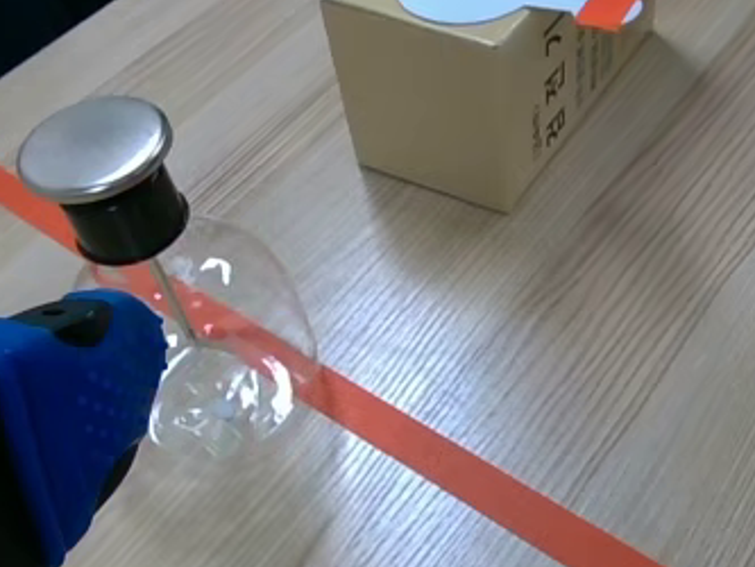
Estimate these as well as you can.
Prompt: What width must the gripper clear to close on the cap seen at 94,155, in meters? Answer in JSON.
Response: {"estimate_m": 0.055}

Prompt: Which is closest to the camera between the cap seen at 94,155 and the cardboard box seen at 463,109? Answer in JSON.
Response: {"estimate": "cap"}

